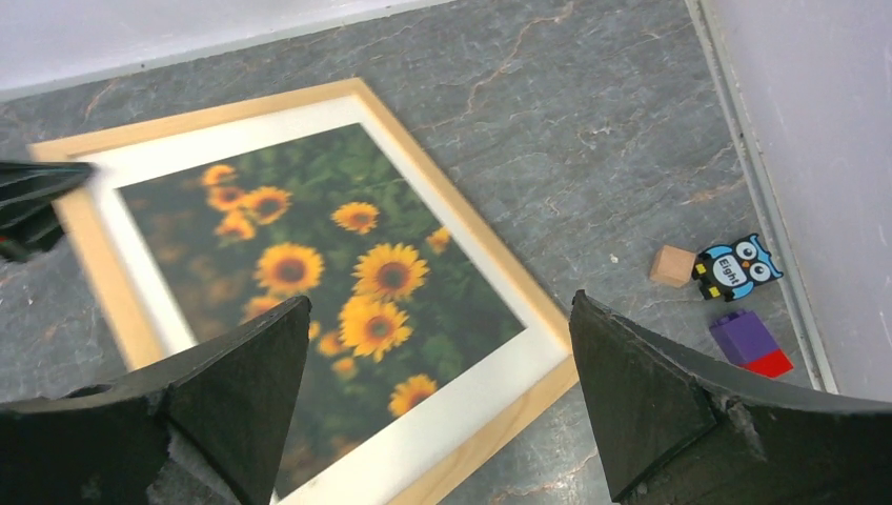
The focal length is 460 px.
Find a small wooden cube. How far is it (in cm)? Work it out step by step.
Location: (671, 265)
Edge pixels: (667, 284), (677, 248)
Apparent size = sqrt((677 - 667)^2 + (284 - 248)^2) = 37 px
Actual size ≈ 3.5 cm
Depth = focal length * actual size / apparent size = 460 * 3.5 / 37 = 43.5 cm
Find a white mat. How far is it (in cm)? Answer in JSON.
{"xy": [463, 405], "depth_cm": 41.0}
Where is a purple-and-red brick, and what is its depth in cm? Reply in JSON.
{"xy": [750, 343], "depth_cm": 40.2}
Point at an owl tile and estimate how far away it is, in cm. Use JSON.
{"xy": [736, 268], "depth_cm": 43.3}
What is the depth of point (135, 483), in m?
0.065
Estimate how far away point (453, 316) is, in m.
0.449
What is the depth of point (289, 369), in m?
0.129
